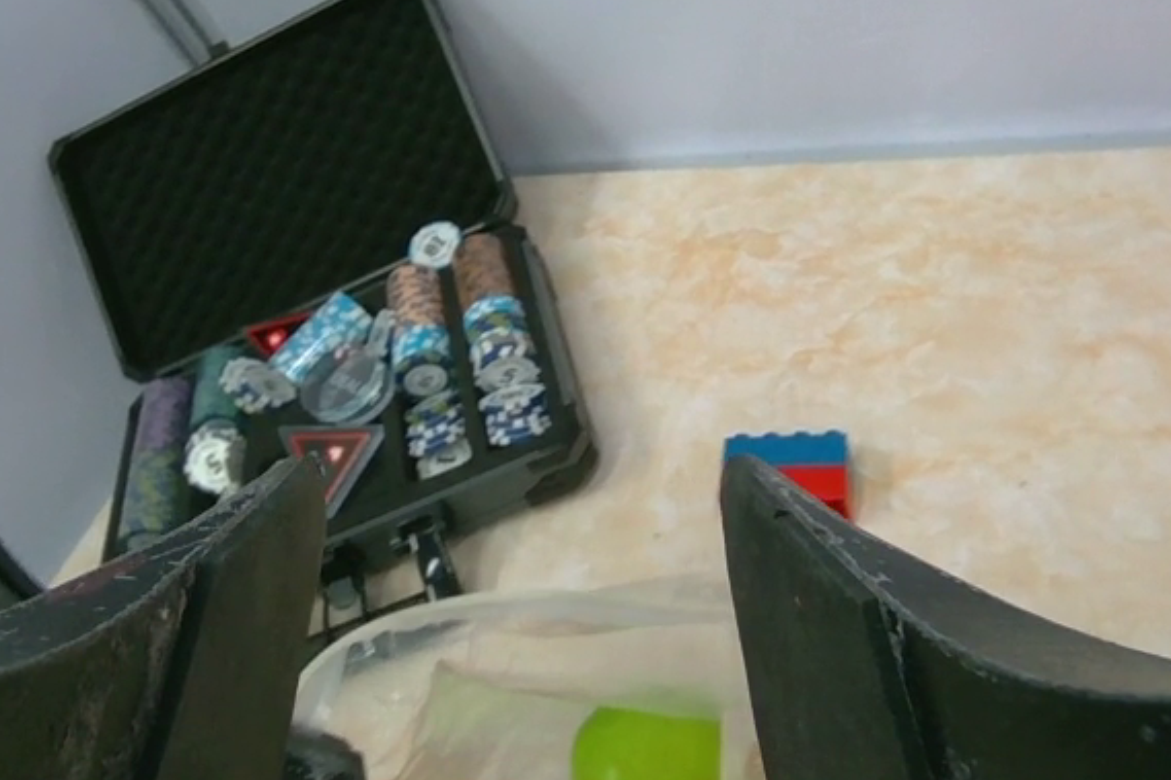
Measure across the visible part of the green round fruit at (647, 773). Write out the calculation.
Real span ≈ 5.9 cm
Edge pixels: (573, 773), (719, 773)
Span in pixels = 719 - 573 = 146 px
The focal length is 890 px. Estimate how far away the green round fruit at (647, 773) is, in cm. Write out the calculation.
Distance from the camera = focal length × real span / span in pixels = 890 × 5.9 / 146 = 36.0 cm
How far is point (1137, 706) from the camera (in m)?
0.048
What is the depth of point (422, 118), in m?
0.658
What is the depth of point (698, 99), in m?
0.675
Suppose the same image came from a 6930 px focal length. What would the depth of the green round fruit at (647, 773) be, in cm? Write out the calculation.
Distance from the camera = focal length × real span / span in pixels = 6930 × 5.9 / 146 = 280.0 cm
